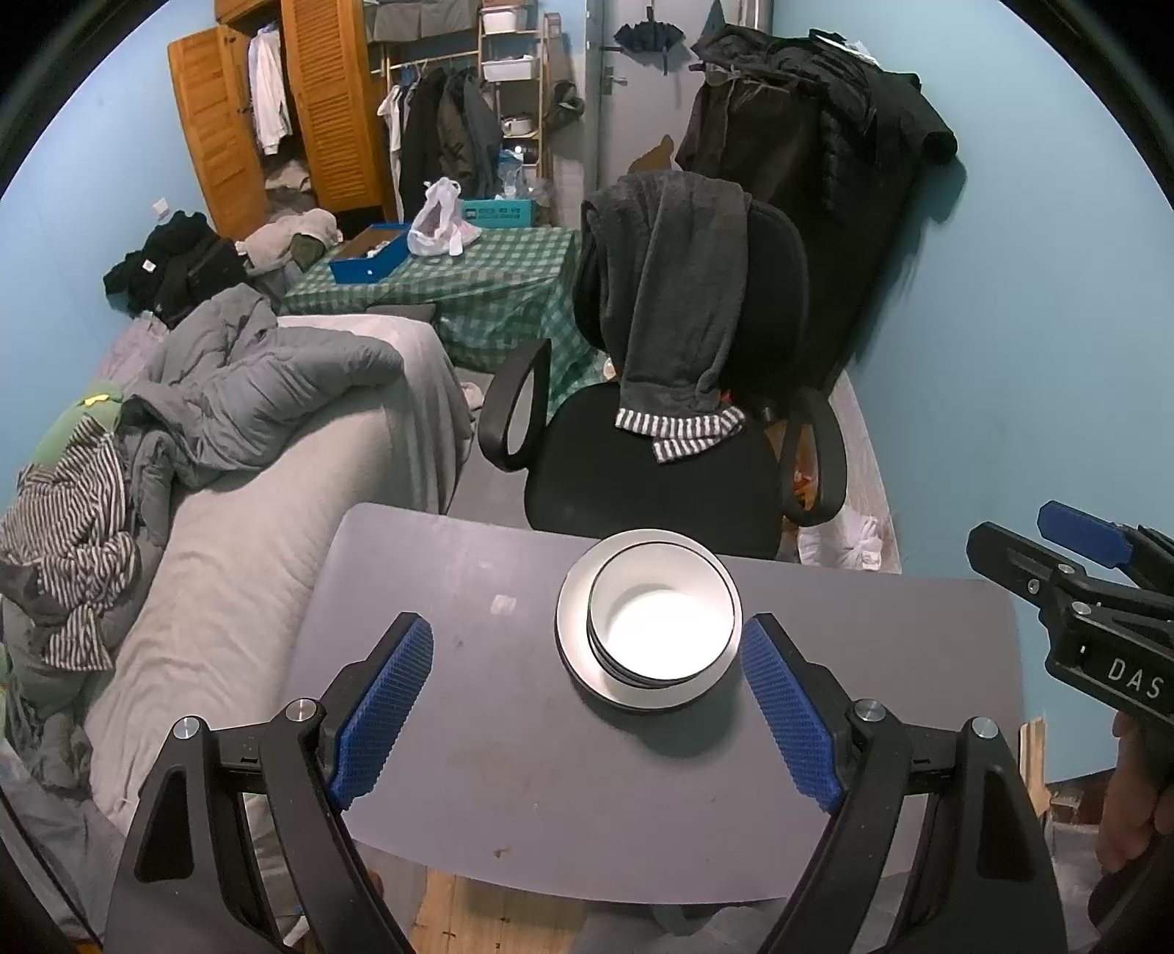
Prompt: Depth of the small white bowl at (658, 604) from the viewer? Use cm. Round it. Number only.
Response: 33

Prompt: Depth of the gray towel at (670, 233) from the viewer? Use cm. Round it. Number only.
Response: 65

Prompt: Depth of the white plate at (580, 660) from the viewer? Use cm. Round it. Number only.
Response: 38

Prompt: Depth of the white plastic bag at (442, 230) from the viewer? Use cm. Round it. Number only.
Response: 136

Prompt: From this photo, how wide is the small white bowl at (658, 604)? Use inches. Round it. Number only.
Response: 4

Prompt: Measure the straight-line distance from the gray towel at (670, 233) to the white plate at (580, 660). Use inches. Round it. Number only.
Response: 26

